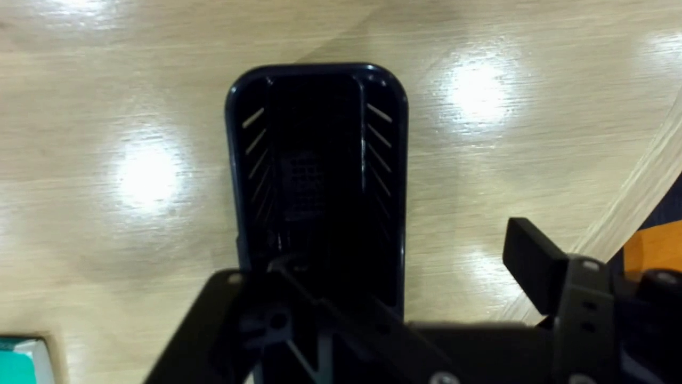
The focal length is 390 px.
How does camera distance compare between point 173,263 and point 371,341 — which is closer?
point 371,341

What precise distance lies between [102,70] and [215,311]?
0.644ft

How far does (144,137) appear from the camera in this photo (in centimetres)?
24.1

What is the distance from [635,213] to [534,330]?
245mm

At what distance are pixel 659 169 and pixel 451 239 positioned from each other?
14.8 centimetres

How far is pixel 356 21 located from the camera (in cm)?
22.6

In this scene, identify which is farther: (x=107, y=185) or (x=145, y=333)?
(x=145, y=333)

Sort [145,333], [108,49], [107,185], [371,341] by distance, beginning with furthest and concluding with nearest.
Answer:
[145,333] → [107,185] → [108,49] → [371,341]

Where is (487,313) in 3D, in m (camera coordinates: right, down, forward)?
(0.109, 0.091, 0.299)

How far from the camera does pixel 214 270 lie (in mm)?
272

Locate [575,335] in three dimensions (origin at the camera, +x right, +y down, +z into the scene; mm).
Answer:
(49, 30, 82)

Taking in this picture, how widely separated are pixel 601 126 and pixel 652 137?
1.49 inches

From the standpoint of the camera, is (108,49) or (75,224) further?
(75,224)

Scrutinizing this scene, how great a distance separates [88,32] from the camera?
0.221 meters

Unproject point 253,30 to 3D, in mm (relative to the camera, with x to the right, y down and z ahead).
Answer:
(-52, -94, 225)

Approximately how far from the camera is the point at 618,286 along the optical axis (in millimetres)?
114

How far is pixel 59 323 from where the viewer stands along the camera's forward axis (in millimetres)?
279

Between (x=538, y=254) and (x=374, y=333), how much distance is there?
0.263 feet

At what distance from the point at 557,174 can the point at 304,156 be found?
0.557ft

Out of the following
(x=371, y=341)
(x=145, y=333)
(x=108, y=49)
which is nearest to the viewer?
(x=371, y=341)

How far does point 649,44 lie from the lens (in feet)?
0.783

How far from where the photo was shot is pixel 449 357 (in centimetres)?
8.4

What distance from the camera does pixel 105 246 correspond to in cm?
26.2
